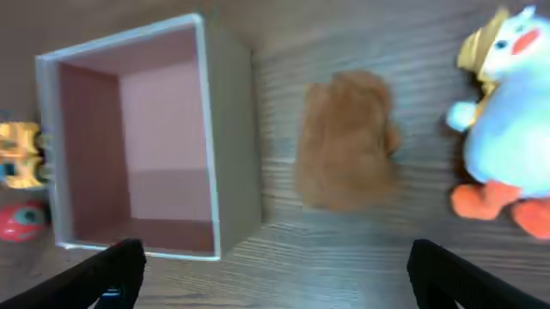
Question: On which side, left or right, of the fingers is the white duck plush at pixel column 511, row 129? Reply in plain English.
Answer: Right, no doubt.

Question: Must the jaws be moved left so they line up with the brown plush at pixel column 349, row 141? (yes/no)
Answer: No

Question: If the end effector travels 100mm straight along where it's pointed, does it stop short of the brown plush at pixel column 349, row 141? (yes/no)
Answer: Yes

Question: Robot, how far up or down in your own frame do you need to shift to line up with the white duck plush at pixel column 511, row 129 in millimetres? A rough figure will do. Reply in plain English.
Answer: Nudge it 10mm up.

Question: Ignoring left-right and up-down, how far ahead of the fingers along the gripper's pointing direction is the white duck plush at pixel column 511, row 129 in millimetres? A rough figure will do. Reply in plain English.
Answer: Approx. 101mm.

